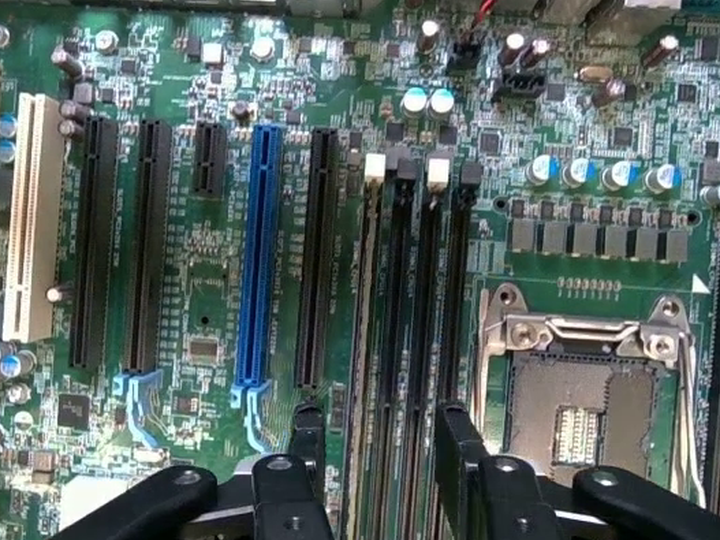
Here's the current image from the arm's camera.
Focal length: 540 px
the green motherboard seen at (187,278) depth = 7.6 inches.
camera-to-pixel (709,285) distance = 7.5 inches.
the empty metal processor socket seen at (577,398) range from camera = 7.4 inches.
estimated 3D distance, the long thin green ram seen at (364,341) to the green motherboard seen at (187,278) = 2.7 inches.
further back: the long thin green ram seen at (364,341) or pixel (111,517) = The long thin green ram seen at (364,341).
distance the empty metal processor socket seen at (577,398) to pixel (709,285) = 2.4 inches.
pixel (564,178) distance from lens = 7.4 inches.
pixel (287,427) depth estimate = 7.6 inches.
